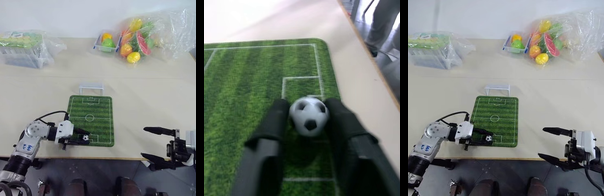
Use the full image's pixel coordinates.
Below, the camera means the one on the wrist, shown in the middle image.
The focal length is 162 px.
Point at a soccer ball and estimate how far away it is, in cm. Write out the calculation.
Position in the image: (308, 115)
Edges: (298, 133), (317, 98)
Span in pixels = √((317 - 298)² + (133 - 98)²) = 40 px
Real span ≈ 2.2 cm
Distance = focal length · real span / span in pixels = 162 · 2.2 / 40 = 8.9 cm
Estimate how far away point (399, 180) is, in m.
0.05
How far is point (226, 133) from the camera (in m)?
0.11
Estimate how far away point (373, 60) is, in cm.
15.0
